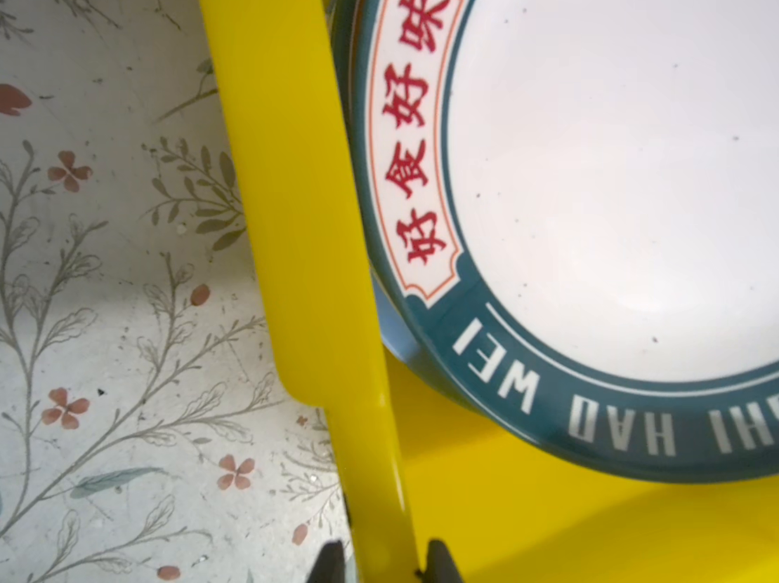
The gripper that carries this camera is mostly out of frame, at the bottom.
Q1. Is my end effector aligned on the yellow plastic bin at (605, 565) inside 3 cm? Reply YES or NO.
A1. NO

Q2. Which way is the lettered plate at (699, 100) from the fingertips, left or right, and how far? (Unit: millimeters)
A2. 88 mm to the right, roughly.

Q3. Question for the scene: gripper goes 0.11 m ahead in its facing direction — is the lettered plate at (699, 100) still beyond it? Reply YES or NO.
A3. NO

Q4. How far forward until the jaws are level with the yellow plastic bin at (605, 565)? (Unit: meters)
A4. Looks like 0.020 m.

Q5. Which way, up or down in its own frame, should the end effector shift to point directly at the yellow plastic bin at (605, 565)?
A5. Move the gripper down.

